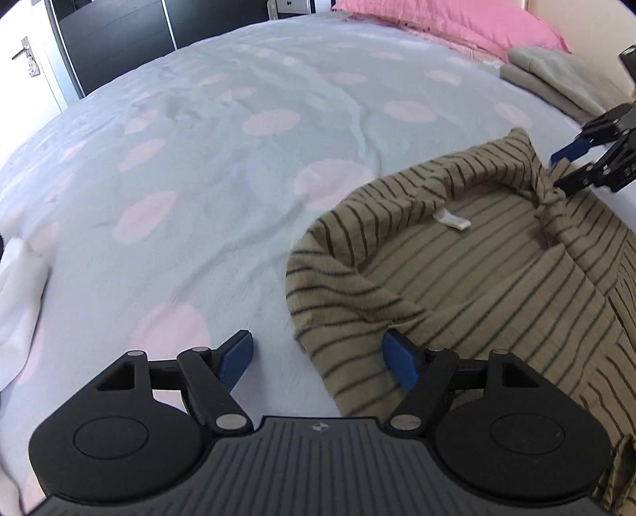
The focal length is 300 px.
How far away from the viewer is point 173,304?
202 mm

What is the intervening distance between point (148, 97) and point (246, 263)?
583mm

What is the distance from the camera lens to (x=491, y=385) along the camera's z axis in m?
0.066

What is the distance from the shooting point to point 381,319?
147 mm

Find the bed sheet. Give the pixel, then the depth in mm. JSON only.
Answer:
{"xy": [238, 158], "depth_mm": 300}

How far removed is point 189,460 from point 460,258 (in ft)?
0.584

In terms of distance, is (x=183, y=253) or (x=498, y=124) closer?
(x=183, y=253)

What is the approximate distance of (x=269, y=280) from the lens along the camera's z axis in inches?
8.22

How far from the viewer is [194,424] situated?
0.055 metres

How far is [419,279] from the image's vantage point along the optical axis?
0.168 meters

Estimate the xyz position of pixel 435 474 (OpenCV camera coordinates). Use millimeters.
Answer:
(21, 38, 42)

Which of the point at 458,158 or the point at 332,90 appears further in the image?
the point at 332,90

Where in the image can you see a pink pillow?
(456, 24)

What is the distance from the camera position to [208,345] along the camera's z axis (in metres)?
0.183

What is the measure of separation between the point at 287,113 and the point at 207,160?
0.127 metres

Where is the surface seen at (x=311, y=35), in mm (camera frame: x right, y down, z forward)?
(-32, -665, 659)

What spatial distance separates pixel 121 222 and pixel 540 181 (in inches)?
16.48

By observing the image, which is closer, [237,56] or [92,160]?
[92,160]

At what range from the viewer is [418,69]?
1.483 ft
